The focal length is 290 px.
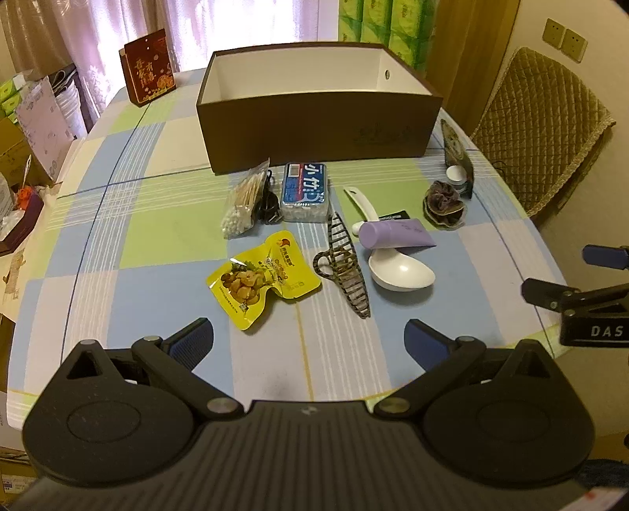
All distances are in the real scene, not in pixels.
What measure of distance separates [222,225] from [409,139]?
0.300 metres

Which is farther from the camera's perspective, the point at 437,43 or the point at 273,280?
the point at 437,43

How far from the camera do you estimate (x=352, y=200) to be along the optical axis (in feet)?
1.258

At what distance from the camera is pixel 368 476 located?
1.55 inches

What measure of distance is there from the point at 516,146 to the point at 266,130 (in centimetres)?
83.3

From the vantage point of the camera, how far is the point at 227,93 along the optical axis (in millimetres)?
523

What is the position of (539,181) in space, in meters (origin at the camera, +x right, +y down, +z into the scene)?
(0.689, -0.204, 0.660)

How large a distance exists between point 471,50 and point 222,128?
35.45 inches

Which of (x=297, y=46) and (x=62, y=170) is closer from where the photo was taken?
(x=297, y=46)

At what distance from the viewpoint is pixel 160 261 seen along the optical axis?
32.1 centimetres

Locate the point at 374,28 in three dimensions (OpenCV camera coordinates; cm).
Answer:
(16.0, -54.3, 55.6)

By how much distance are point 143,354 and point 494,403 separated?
100 millimetres

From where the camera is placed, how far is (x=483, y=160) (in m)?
0.455

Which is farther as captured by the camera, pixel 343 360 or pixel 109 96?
pixel 109 96

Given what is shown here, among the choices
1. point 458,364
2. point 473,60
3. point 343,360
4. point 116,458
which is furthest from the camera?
point 473,60

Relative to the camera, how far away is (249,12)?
43.90 inches

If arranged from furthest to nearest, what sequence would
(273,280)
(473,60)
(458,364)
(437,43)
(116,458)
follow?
1. (473,60)
2. (437,43)
3. (273,280)
4. (458,364)
5. (116,458)

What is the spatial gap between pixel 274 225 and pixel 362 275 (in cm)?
12.1

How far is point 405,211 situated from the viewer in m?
0.367

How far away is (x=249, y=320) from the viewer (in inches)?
10.43

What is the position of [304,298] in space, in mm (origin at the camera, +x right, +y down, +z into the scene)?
(-5, 50, 300)

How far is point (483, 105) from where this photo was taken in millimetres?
898

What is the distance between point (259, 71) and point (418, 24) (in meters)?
0.371
